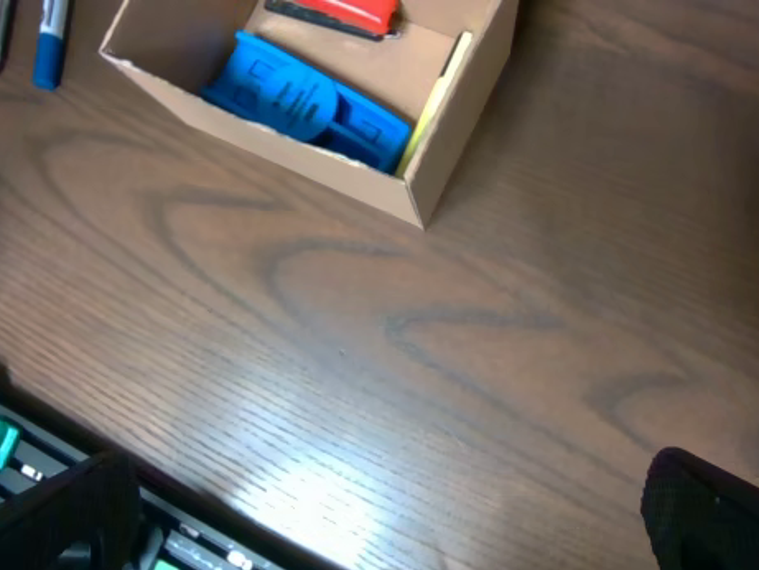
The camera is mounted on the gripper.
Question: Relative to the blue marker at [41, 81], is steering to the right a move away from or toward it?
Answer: Away from.

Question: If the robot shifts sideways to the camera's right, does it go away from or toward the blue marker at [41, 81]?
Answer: Away from.

